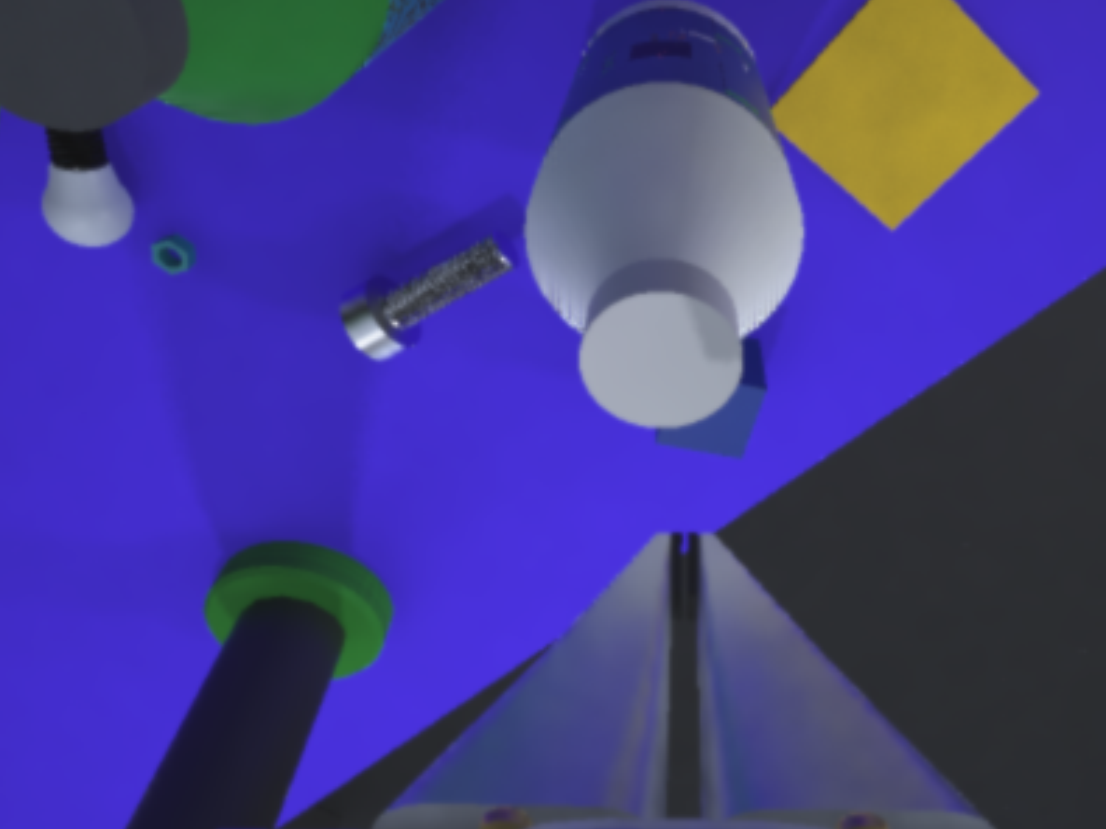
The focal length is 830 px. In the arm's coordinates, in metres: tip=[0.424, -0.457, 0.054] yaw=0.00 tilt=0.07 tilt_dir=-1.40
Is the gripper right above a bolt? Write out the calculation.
Bolt: pixel (396, 312)
Spot straight below the gripper: (682, 363)
Error right in the image ~ -0.108 m
Error up in the image ~ -0.056 m (as if seen from straight overhead; perspective puts the point's pixel above the landing spot)
Image right, in the arm's axes = (cos(yaw), sin(yaw)) = (cos(0.00), sin(0.00)) = (1.000, 0.000)
Image up, in the arm's axes = (-sin(yaw), cos(yaw)) = (0.000, 1.000)
Move = error right * image right + error up * image up = -0.108 * (1.000, 0.000) + (-0.056) * (0.000, 1.000) = (-0.108, -0.056) m
New position = tip + move = (0.424, -0.457) + (-0.108, -0.056) = (0.316, -0.513) m
Length of the move = sqrt((-0.108)**2 + (-0.056)**2) = 0.122 m
Lined up (within 0.02 m)? 0.122 >= 0.02, so no
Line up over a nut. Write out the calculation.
Nut: pixel (169, 259)
Spot straight below the gripper: (682, 363)
Error right in the image ~ -0.199 m
Error up in the image ~ -0.043 m (as if seen from straight overhead; perspective puts the point's pixel above the landing spot)
Image right, in the arm's axes = (cos(yaw), sin(yaw)) = (cos(0.00), sin(0.00)) = (1.000, 0.000)
Image up, in the arm's axes = (-sin(yaw), cos(yaw)) = (0.000, 1.000)
Move = error right * image right + error up * image up = -0.199 * (1.000, 0.000) + (-0.043) * (0.000, 1.000) = (-0.199, -0.043) m
New position = tip + move = (0.424, -0.457) + (-0.199, -0.043) = (0.225, -0.500) m
Length of the move = sqrt((-0.199)**2 + (-0.043)**2) = 0.204 m
Lined up before the move (within 0.02 m)? 0.204 >= 0.02, so no
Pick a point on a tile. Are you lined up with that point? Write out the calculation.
Tile: pixel (903, 96)
Spot straight below the gripper: (682, 363)
Error right in the image ~ 0.077 m
Error up in the image ~ 0.018 m
Image right, in the arm's axes = (cos(yaw), sin(yaw)) = (cos(0.00), sin(0.00)) = (1.000, 0.000)
Image up, in the arm's axes = (-sin(yaw), cos(yaw)) = (0.000, 1.000)
Move = error right * image right + error up * image up = 0.077 * (1.000, 0.000) + 0.018 * (0.000, 1.000) = (0.077, 0.018) m
New position = tip + move = (0.424, -0.457) + (0.077, 0.018) = (0.501, -0.439) m
Length of the move = sqrt(0.077**2 + 0.018**2) = 0.079 m
Lined up (within 0.02 m)? 0.079 >= 0.02, so no
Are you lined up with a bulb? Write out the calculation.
Bulb: pixel (85, 189)
Spot straight below the gripper: (682, 363)
Error right in the image ~ -0.206 m
Error up in the image ~ -0.006 m (as if seen from straight overhead; perspective puts the point's pixel above the landing spot)
Image right, in the arm's axes = (cos(yaw), sin(yaw)) = (cos(0.00), sin(0.00)) = (1.000, 0.000)
Image up, in the arm's axes = (-sin(yaw), cos(yaw)) = (0.000, 1.000)
Move = error right * image right + error up * image up = -0.206 * (1.000, 0.000) + (-0.006) * (0.000, 1.000) = (-0.206, -0.006) m
New position = tip + move = (0.424, -0.457) + (-0.206, -0.006) = (0.218, -0.463) m
Length of the move = sqrt((-0.206)**2 + (-0.006)**2) = 0.206 m
Lined up (within 0.02 m)? 0.206 >= 0.02, so no
